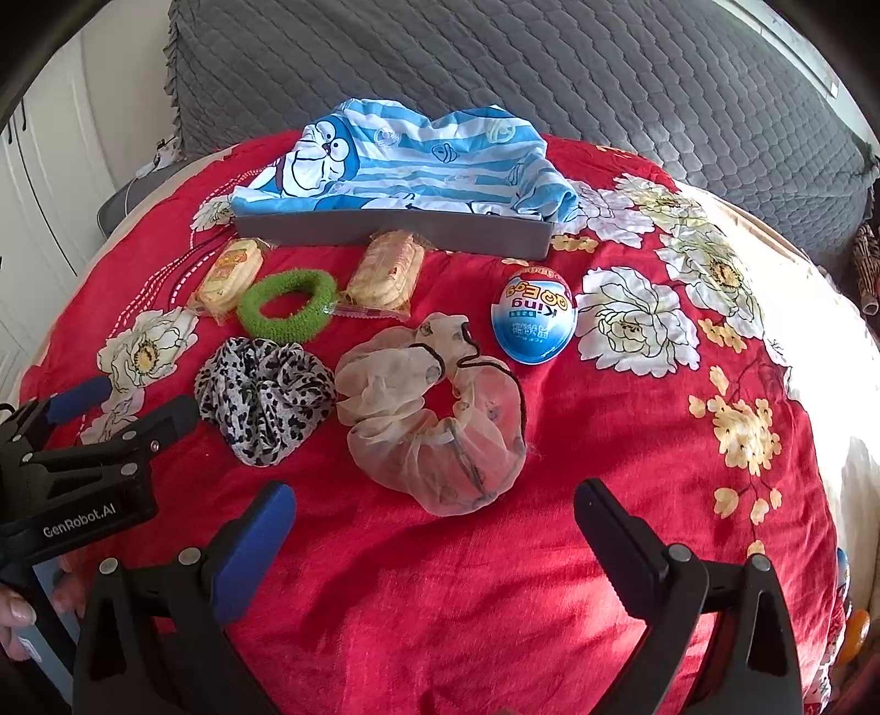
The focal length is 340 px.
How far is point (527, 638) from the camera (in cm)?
11.8
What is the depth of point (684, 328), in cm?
20.1
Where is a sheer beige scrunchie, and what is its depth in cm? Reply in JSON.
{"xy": [456, 462], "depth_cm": 13.4}
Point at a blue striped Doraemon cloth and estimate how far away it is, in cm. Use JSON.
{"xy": [374, 152], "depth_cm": 37.3}
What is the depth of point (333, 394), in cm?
17.7
